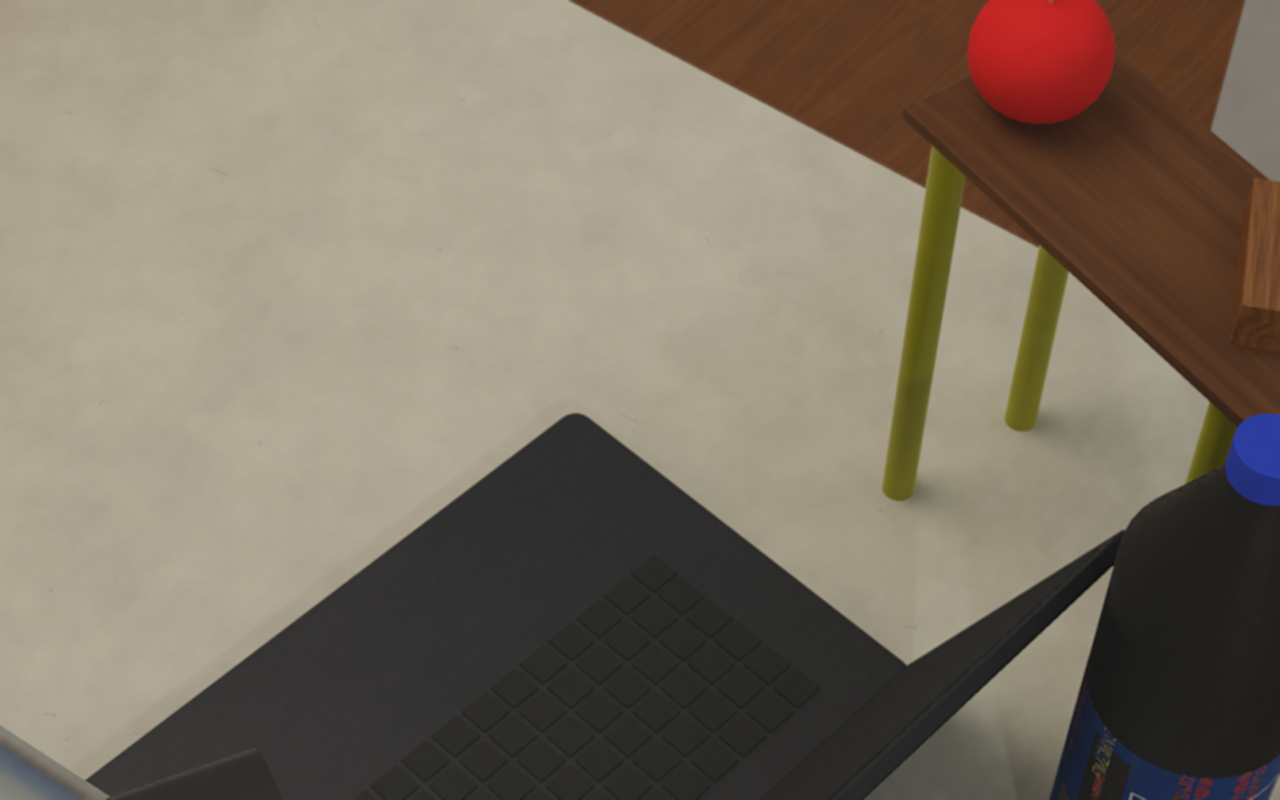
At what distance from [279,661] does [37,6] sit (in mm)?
522

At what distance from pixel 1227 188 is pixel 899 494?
27.7 cm

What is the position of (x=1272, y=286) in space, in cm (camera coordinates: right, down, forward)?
(25.1, -4.5, 97.4)

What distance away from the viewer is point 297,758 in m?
1.14

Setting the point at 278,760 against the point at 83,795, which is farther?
the point at 278,760

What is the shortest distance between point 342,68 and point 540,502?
358 millimetres

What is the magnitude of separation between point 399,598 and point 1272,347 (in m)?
0.45

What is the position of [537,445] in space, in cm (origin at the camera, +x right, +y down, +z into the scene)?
(-5.3, 2.3, 126.1)

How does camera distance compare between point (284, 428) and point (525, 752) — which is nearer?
point (525, 752)

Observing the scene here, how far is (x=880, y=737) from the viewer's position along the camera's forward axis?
97.1 centimetres

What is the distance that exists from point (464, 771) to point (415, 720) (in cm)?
3.7

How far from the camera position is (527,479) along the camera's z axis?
1.25 m

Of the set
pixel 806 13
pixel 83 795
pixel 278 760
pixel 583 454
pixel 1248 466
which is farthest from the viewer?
pixel 806 13

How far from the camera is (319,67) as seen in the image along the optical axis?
146.0 centimetres

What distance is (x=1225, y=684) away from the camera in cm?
92.3

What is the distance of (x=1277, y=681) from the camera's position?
36.35 inches

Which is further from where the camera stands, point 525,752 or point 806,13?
point 806,13

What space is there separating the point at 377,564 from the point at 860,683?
24.5cm

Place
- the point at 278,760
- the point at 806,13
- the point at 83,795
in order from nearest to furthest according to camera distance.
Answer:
the point at 83,795
the point at 278,760
the point at 806,13

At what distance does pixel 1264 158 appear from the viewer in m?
1.71

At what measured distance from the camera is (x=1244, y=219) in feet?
3.35

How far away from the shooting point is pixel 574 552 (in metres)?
1.22

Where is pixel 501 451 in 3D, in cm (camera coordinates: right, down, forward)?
(-7.2, 2.7, 127.4)
